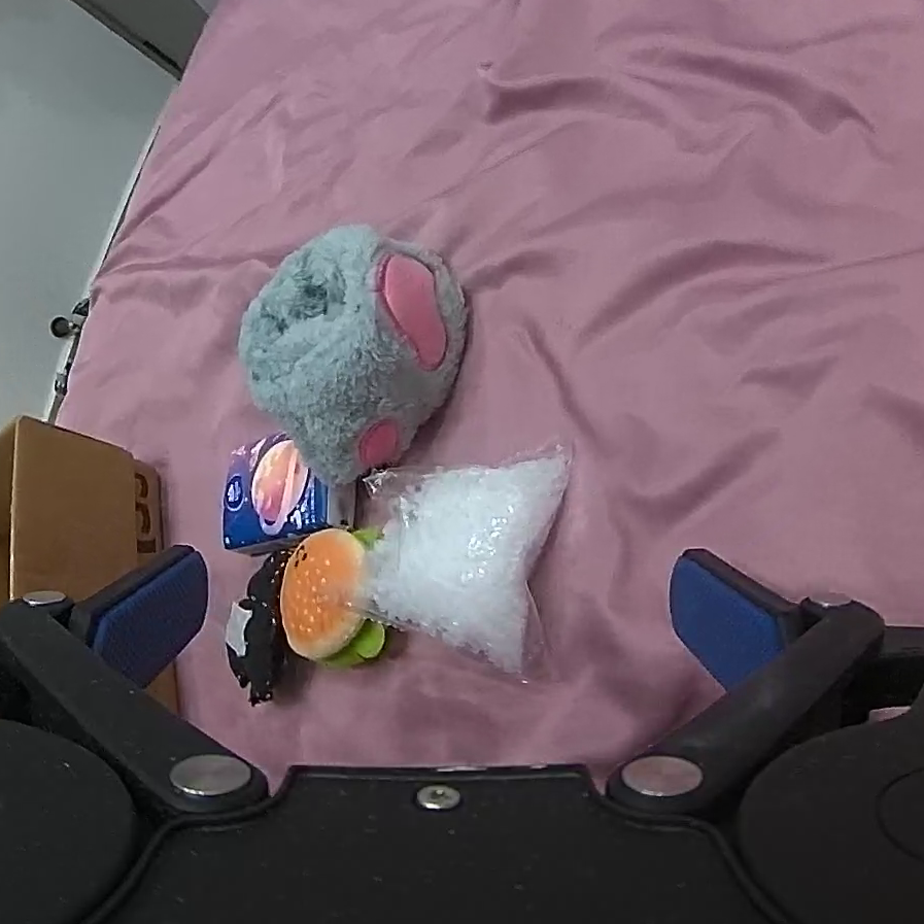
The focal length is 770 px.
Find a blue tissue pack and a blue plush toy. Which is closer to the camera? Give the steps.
Blue tissue pack: at (276, 501), depth ≈ 31.2 cm
Blue plush toy: at (351, 343), depth ≈ 26.0 cm
Compare the depths: 26.0 < 31.2
Answer: blue plush toy
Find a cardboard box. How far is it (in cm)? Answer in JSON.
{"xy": [59, 510], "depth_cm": 33.6}
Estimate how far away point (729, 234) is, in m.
0.241
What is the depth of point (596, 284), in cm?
27.0
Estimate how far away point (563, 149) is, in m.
0.306
